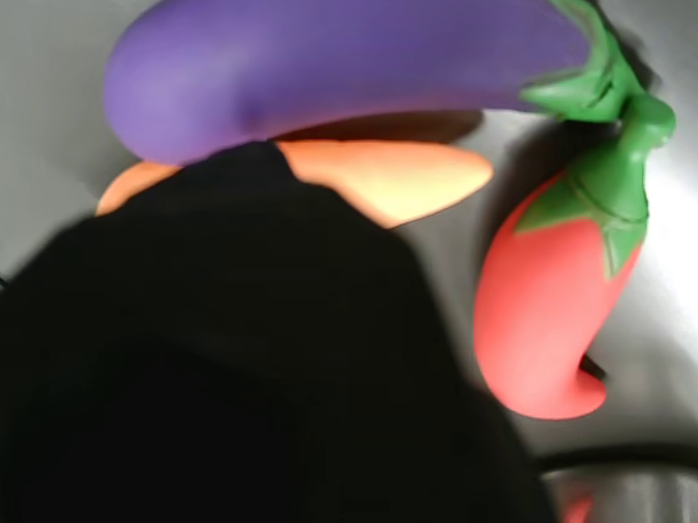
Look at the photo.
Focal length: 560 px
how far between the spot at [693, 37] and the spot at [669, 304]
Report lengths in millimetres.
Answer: Somewhere around 103 millimetres.
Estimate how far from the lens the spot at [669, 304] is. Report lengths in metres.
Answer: Estimated at 0.176 metres.
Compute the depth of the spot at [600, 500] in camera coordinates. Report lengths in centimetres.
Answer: Around 22.2 centimetres.
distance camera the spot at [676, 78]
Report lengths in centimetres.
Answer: It's 12.1 centimetres away.
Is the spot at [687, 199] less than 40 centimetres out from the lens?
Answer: yes
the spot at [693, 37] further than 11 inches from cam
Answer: no
